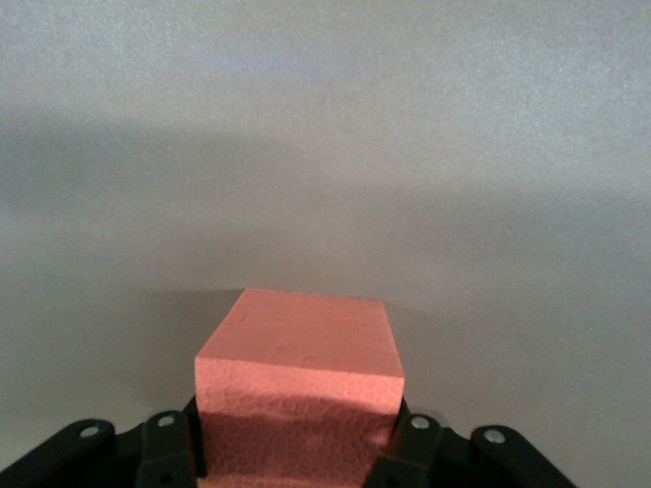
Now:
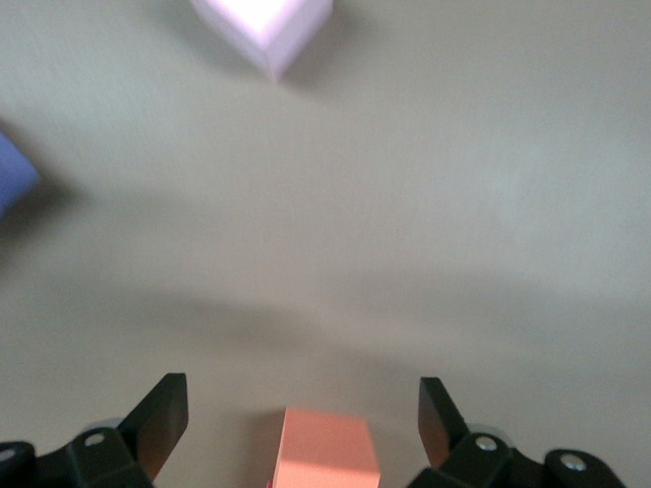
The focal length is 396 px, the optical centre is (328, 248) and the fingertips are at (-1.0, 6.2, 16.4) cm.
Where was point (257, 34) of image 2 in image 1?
out of view
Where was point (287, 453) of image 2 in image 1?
[220, 344]
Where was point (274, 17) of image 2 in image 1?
out of view
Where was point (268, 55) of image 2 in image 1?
out of view
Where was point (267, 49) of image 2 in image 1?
out of view
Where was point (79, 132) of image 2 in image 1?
out of view
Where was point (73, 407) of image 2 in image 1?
out of view
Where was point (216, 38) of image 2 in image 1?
out of view
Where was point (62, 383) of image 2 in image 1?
out of view
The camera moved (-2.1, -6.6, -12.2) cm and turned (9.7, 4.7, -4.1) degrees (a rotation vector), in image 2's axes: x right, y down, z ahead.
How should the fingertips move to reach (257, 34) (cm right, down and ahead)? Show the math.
Same point in image 1: out of view, so can't triangulate
Depth by eye ≈ 19.4 cm
Right of the camera = (x - centre x) · depth / focal length = (257 - 328) · 19.4 / 396 = -3.5 cm
Down from the camera = (y - centre y) · depth / focal length = (34 - 248) · 19.4 / 396 = -10.5 cm
From the fingertips = (right, down, depth) - fingertips = (-3.5, -10.5, 19.4) - (-1.0, 6.2, 16.4) = (-2.5, -16.7, 3.0) cm
If I closed now, would that point be between the fingertips? no
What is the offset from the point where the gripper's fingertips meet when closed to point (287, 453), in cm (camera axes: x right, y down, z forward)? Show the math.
Same point in image 1: (220, 344)
Lens distortion: small
With the camera's turn undone = (220, 344) rotated by (-9.7, -4.7, 4.1) degrees = (167, 412)
Shift in x = 167 - 287 = -120 px
Pixels from centre = 167 - 328 = -161 px
Depth = (focal length · move right - pixels from centre · move ahead) / shift = (396 · (-2.1) - (-161) · (-12.2)) / (-120) = (-831.6 - 1964.2) / (-120) = -2795.8 / (-120) = 23.3 cm
Right of the camera ≈ -2.4 cm
Down from the camera ≈ 12.3 cm
From the fingertips = (right, down, depth) - fingertips = (-2.4, 12.3, 23.3) - (-1.0, 6.2, 16.4) = (-1.4, 6.1, 6.9) cm
If I closed now, would that point be between the fingertips? no
